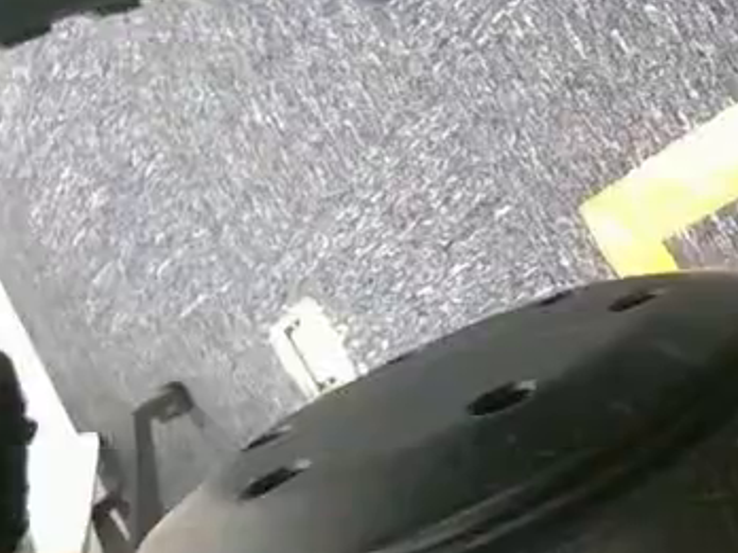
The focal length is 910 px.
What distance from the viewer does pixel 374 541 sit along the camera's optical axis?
9.4cm

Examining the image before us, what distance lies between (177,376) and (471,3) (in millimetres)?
649

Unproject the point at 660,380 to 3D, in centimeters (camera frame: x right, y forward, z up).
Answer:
(3.2, 9.8, -1.2)

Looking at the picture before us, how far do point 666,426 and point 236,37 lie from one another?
92.4 centimetres

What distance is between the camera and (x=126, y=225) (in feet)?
3.95

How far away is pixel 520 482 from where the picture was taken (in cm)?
9.1

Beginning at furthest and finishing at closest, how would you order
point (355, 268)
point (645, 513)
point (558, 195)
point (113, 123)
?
point (113, 123) > point (355, 268) > point (558, 195) > point (645, 513)

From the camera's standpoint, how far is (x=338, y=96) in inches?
34.41

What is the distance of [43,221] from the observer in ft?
4.41

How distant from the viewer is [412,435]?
0.11 meters

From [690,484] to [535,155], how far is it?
652 millimetres

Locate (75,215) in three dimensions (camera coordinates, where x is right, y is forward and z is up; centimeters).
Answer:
(-37.3, 128.3, 8.2)

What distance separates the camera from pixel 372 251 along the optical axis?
888 millimetres

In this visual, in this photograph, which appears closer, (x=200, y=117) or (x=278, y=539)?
(x=278, y=539)

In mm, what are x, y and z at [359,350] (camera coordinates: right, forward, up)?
(-5, 927, -73)

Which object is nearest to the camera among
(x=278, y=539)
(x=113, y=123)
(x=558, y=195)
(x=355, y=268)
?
(x=278, y=539)

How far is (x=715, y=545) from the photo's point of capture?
8.6 centimetres

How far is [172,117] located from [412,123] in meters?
0.37

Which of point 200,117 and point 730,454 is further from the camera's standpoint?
point 200,117

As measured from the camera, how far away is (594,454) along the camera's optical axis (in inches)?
3.58

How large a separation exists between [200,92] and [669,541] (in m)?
0.99

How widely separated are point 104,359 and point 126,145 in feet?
1.01

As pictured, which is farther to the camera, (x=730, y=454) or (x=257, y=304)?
(x=257, y=304)
